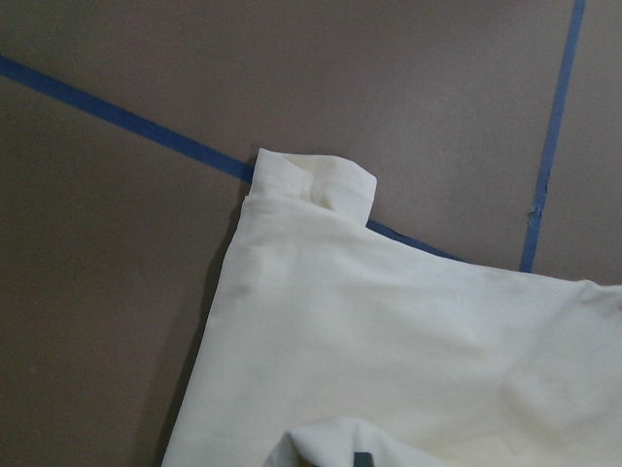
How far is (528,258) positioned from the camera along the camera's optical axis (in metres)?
0.305

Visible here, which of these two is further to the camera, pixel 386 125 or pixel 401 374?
pixel 386 125

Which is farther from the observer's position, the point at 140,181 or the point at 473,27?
the point at 473,27

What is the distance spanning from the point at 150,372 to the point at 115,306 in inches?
1.50

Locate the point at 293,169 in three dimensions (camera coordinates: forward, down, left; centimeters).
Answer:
(26.5, -3.9, 1.1)

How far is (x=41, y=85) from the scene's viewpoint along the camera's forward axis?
0.241 metres

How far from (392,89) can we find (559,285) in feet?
0.568

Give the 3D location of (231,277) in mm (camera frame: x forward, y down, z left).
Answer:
(246, 23, 43)

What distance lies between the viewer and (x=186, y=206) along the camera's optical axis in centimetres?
25.1

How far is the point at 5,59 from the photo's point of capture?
0.780 ft

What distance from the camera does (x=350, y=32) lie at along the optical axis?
11.71 inches

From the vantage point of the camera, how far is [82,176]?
23.9 cm

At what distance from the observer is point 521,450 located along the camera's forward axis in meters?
0.277

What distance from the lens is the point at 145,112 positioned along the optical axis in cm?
25.3

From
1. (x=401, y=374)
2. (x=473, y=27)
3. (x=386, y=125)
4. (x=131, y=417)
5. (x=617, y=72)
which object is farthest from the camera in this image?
(x=617, y=72)

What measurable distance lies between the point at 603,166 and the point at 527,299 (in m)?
0.130

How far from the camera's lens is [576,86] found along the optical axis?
345 mm

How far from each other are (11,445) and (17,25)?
215 mm

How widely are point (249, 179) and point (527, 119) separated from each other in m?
0.209

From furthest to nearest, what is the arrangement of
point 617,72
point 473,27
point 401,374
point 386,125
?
point 617,72 > point 473,27 > point 386,125 > point 401,374

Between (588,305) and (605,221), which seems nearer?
(588,305)

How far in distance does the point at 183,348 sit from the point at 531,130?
10.94 inches

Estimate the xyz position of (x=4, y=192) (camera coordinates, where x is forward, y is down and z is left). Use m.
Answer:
(0.228, -0.022, 0.156)
